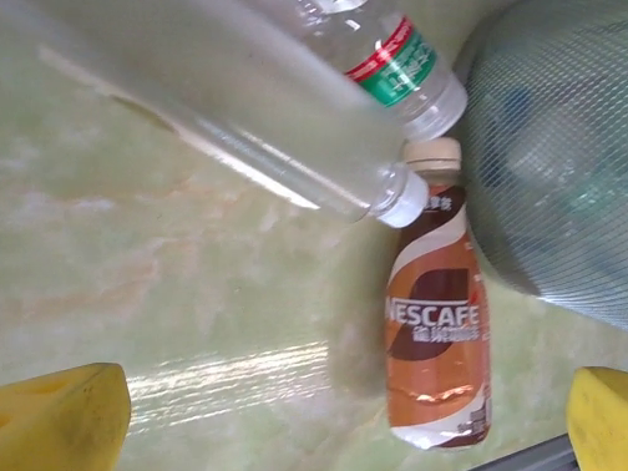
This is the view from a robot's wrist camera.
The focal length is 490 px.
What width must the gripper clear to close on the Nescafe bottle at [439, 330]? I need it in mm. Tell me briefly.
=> In reality, the Nescafe bottle at [439, 330] is 54mm wide.
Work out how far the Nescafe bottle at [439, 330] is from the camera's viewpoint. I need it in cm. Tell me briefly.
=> Measured from the camera, the Nescafe bottle at [439, 330] is 25.0cm away.
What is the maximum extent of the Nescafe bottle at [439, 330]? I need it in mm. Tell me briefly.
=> From one end to the other, the Nescafe bottle at [439, 330] is roughly 142mm.
